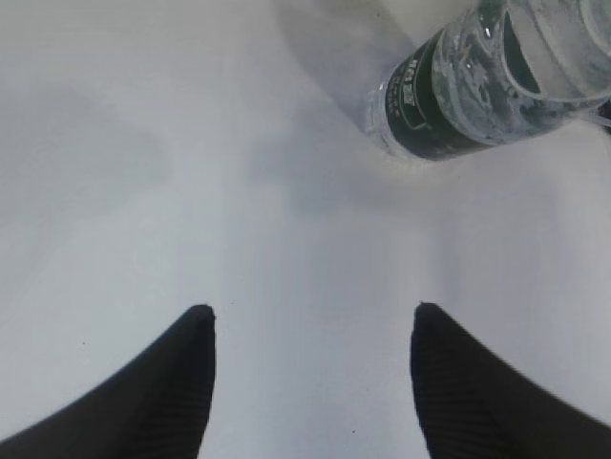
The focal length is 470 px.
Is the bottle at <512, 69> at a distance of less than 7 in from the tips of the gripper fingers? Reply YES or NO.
YES
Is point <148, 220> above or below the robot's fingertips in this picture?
above
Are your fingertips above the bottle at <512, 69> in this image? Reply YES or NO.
NO
